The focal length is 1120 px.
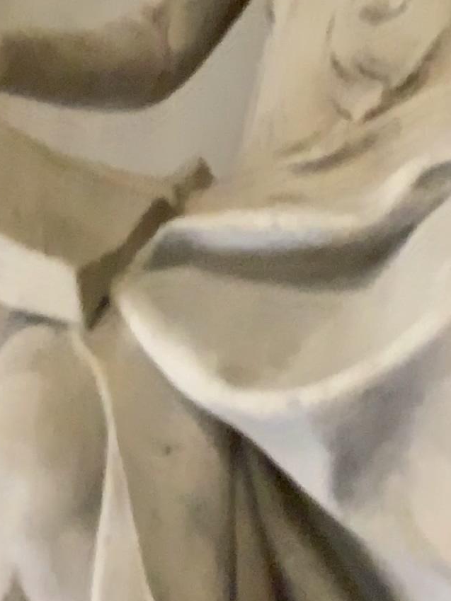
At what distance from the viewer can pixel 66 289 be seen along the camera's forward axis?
1.42m

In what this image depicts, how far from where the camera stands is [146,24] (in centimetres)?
219

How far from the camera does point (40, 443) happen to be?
1.33 metres

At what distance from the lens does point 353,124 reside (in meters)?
1.76

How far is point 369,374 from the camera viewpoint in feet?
3.47

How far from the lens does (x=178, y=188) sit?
1678 mm

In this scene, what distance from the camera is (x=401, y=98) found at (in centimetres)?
173

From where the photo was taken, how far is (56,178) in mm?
1598

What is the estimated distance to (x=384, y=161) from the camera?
1445mm
